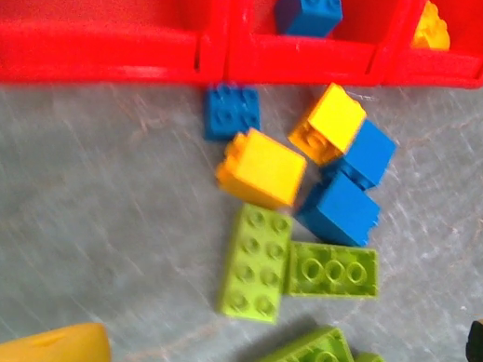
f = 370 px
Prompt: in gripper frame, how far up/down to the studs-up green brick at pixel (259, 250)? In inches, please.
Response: Down: 1.7 inches

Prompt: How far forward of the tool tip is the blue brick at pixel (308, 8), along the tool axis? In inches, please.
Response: Around 7.8 inches

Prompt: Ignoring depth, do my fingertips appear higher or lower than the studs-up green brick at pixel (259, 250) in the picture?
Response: Lower

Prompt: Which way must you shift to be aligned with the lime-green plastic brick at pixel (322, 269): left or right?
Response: Right

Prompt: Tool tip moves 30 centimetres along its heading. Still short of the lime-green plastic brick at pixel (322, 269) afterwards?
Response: No

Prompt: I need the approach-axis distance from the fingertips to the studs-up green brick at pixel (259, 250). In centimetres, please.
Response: Around 11.0 centimetres

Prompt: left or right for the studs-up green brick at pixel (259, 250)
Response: Left

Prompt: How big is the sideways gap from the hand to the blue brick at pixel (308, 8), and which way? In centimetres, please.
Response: Right: 1.3 centimetres

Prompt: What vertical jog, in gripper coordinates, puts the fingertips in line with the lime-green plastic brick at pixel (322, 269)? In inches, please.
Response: Down: 2.5 inches

